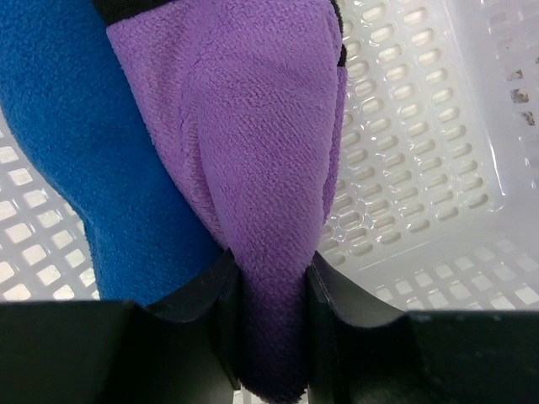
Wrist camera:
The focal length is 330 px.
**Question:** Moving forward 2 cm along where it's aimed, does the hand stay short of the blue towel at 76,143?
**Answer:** No.

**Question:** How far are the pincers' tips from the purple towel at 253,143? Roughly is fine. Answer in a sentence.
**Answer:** Distance from the claw tips to the purple towel at 253,143 is estimated at 6 cm.

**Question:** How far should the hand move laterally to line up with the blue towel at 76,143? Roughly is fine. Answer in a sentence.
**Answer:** To be in line with the blue towel at 76,143, the fingertips should slide 7 cm left.

